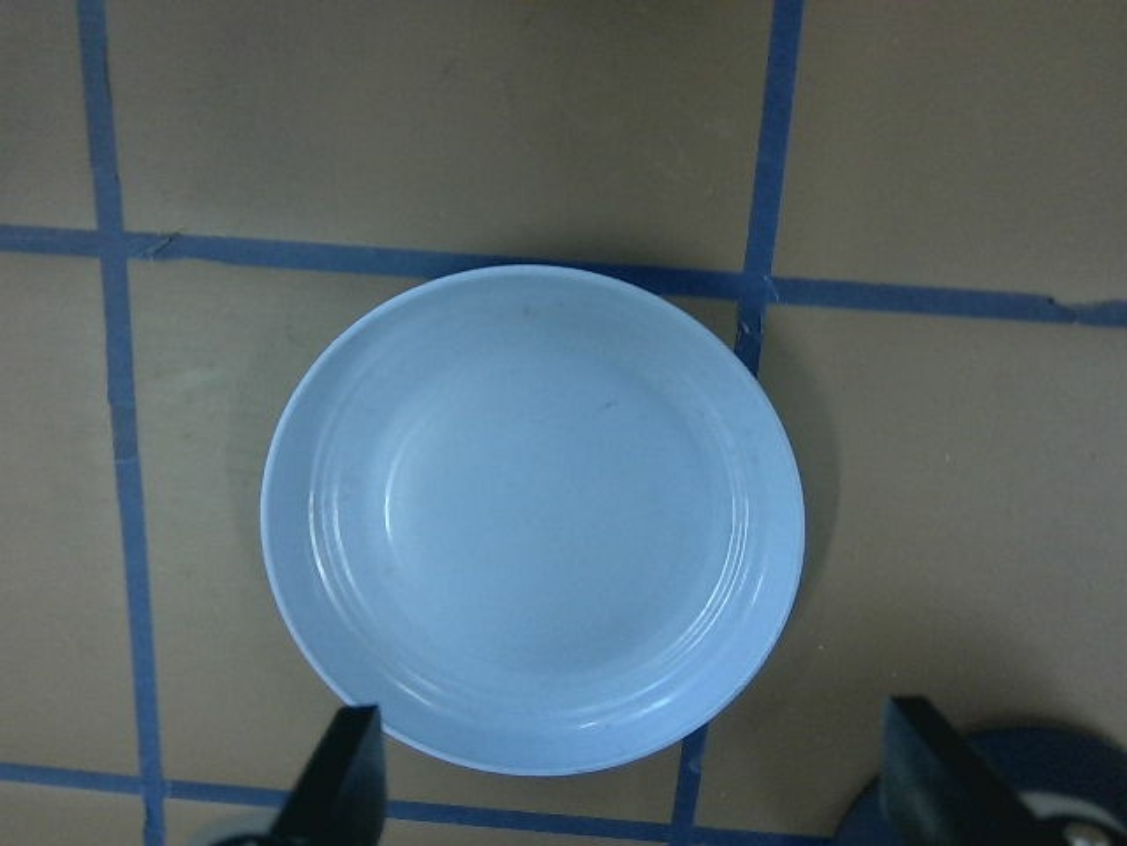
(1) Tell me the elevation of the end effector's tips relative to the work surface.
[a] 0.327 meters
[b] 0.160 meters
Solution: [b] 0.160 meters
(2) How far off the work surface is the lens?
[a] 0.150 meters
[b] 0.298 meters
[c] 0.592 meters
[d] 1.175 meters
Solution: [b] 0.298 meters
